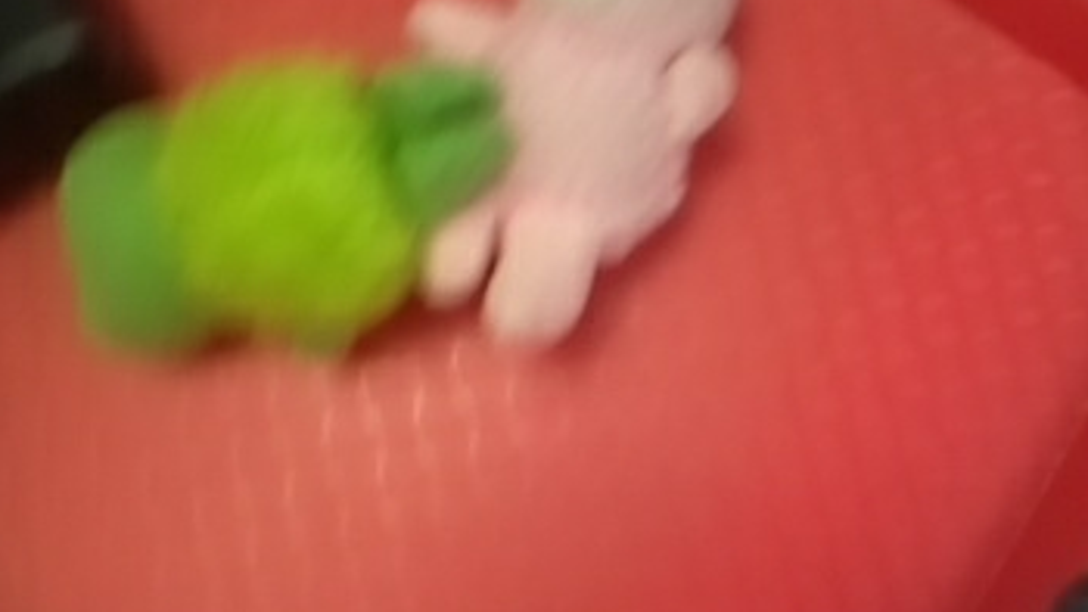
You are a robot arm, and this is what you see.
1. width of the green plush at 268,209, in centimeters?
4.2
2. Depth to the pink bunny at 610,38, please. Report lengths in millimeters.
155
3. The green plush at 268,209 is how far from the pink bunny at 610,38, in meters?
0.056
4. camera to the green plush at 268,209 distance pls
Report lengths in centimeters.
14.3
